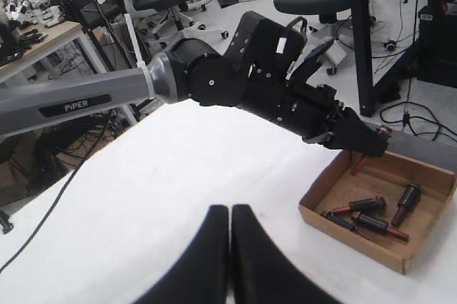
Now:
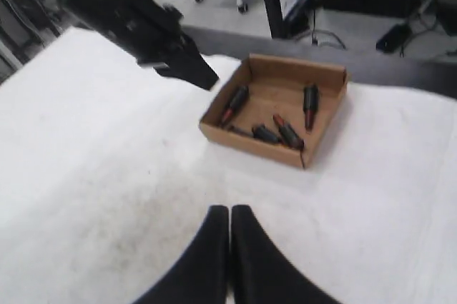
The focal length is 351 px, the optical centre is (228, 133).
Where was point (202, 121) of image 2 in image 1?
[302, 203]
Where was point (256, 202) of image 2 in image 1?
[350, 299]
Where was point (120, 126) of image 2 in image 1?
[221, 191]
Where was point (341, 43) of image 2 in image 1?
[435, 119]
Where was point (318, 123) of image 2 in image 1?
[418, 226]
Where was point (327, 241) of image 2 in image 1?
out of view
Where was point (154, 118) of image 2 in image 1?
[252, 189]
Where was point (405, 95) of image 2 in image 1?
out of view
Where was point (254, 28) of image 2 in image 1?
[341, 91]
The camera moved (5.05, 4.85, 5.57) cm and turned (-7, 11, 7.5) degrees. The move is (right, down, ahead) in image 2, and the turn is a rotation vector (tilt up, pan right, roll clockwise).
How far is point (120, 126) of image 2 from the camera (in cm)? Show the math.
Same point in image 1: (221, 191)
Lens distortion: small
With the camera's turn undone = (221, 191) rotated by (7, -11, -7.5) degrees = (158, 153)
Disparity in x = 158 − 120 = 38 px
Pixels from centre = 158 − 228 = -70 px
Depth = (focal length × move right − pixels from centre × move ahead) ÷ disparity = (351 × 5.05 − (-70) × 5.57) ÷ 38 = (1772.55 − (-389.9)) ÷ 38 = 2162.45 ÷ 38 = 56.9 cm
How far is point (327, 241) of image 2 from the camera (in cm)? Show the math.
Same point in image 1: out of view, so can't triangulate
Depth ≈ 37.4 cm
